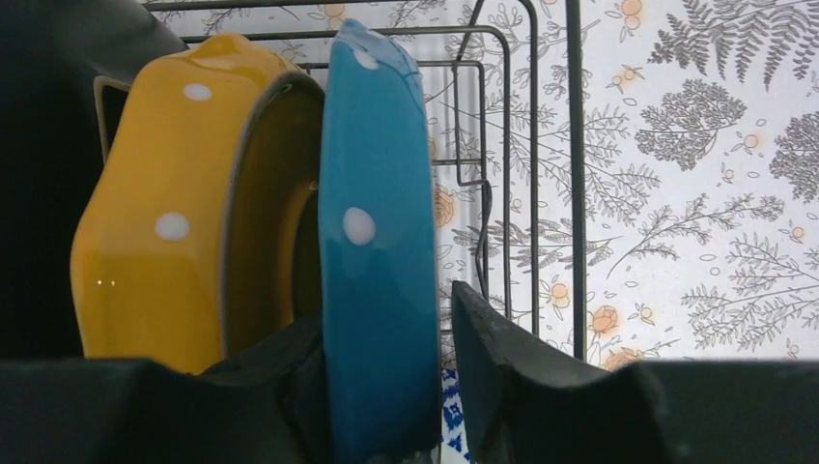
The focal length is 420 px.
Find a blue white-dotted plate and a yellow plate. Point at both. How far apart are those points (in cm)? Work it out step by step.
Blue white-dotted plate: at (377, 234), depth ≈ 8.6 cm
Yellow plate: at (197, 275), depth ≈ 9.3 cm
Difference across the image ≈ 4.2 cm
Depth difference = 9.3 − 8.6 = 0.7 cm
Distance = √(difference across the image² + depth difference²) = √(4.2² + 0.7²) = 4.3 cm
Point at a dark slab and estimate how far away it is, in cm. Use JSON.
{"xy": [75, 41], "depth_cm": 11.1}
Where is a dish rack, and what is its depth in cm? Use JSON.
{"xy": [473, 161], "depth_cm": 27.6}
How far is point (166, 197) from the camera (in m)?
0.094
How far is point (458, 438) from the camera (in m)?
0.230
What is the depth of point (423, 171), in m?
0.091
